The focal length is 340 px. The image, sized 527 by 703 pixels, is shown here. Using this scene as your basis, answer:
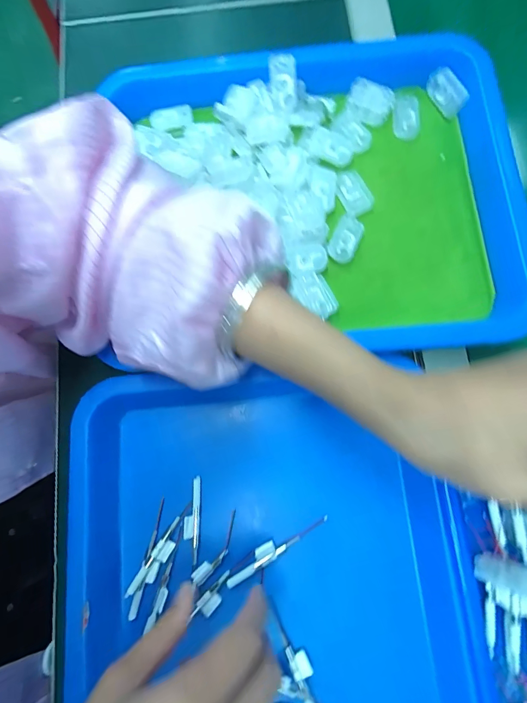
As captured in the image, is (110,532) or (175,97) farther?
(175,97)

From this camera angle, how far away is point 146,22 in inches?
14.19

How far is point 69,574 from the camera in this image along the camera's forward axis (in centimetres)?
25.2

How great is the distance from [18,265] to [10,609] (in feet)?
0.895

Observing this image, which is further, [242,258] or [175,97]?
[175,97]

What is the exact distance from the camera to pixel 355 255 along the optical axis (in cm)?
27.4

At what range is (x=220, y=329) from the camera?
0.170 meters

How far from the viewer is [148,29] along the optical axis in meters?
0.370

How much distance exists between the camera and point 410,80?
11.64 inches

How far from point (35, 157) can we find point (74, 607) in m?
0.289

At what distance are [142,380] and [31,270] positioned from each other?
4.18 inches

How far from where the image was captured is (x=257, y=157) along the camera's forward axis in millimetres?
282

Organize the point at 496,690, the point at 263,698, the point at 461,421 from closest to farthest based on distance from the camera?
1. the point at 461,421
2. the point at 263,698
3. the point at 496,690

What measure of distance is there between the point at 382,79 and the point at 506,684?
1.509ft

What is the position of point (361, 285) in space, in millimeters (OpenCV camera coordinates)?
(78, -52, 270)

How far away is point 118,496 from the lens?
0.270 m

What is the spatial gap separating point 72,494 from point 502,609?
310mm

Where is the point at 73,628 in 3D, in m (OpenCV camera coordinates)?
(-0.134, 0.195, 0.239)

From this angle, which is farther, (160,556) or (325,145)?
(325,145)

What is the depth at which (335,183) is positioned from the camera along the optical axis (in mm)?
283

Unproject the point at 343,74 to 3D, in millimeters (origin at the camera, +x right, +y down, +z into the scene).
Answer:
(70, -239, 293)

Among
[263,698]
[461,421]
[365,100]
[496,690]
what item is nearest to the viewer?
[461,421]

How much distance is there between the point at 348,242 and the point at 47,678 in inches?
15.46
